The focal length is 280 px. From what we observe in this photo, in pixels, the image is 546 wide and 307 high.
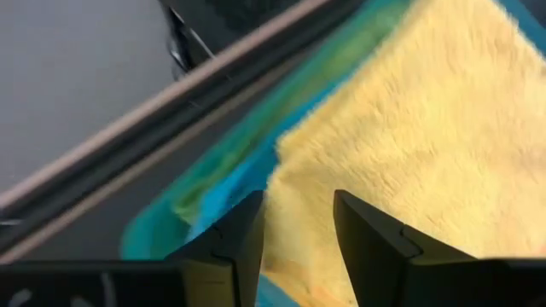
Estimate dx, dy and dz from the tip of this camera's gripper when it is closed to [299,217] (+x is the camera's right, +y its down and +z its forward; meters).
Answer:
(0.001, 0.009, 0.020)

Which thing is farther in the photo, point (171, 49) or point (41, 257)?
point (171, 49)

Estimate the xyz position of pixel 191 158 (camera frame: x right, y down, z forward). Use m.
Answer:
(-0.056, 0.001, 0.186)

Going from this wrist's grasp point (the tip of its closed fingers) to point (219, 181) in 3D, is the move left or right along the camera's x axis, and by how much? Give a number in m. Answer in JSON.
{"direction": "left", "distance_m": 0.039}

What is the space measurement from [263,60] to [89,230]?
16.1cm

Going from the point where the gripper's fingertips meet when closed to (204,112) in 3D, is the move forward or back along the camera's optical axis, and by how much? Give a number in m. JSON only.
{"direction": "forward", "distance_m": 0.071}

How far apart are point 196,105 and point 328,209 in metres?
0.108

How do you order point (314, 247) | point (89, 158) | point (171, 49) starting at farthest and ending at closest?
point (171, 49) > point (89, 158) > point (314, 247)

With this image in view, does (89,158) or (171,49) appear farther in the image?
(171,49)

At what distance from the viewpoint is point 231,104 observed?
0.622 ft

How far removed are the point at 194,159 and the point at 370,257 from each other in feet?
0.458

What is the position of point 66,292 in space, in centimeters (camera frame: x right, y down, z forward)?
(-2.8, 1.8, 3.6)

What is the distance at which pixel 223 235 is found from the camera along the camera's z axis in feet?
0.224

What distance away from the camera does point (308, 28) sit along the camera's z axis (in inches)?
7.84

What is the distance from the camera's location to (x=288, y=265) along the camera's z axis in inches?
4.97

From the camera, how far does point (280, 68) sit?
19.6 cm

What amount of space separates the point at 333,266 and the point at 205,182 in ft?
0.252

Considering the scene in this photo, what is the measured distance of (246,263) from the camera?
0.227 ft

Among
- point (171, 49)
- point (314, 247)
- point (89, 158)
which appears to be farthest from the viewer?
point (171, 49)

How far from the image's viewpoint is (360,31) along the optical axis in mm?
165

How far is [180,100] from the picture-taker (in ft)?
0.582

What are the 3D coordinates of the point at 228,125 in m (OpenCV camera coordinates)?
(-0.032, -0.021, 0.189)

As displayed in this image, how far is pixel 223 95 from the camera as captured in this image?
7.22 inches

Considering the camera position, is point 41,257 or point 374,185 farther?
point 41,257

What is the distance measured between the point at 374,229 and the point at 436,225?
9.0cm

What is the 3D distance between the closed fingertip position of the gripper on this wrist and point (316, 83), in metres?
0.079

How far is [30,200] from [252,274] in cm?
16.1
